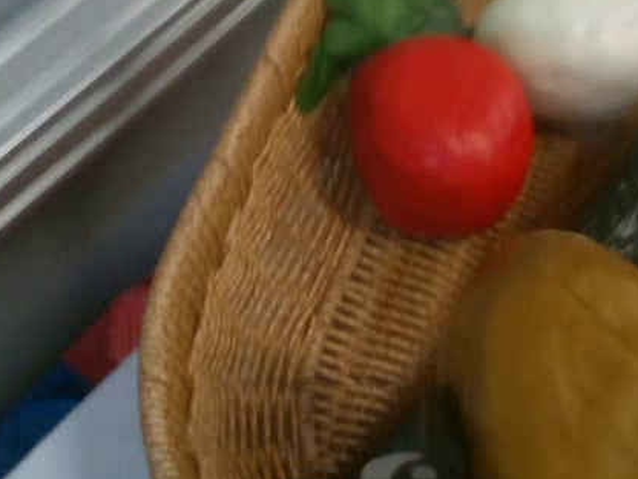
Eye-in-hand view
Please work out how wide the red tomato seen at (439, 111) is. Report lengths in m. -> 0.068
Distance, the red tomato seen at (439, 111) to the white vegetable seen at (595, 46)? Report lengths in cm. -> 7.5
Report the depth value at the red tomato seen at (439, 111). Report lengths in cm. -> 33.4
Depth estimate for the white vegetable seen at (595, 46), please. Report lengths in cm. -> 36.4
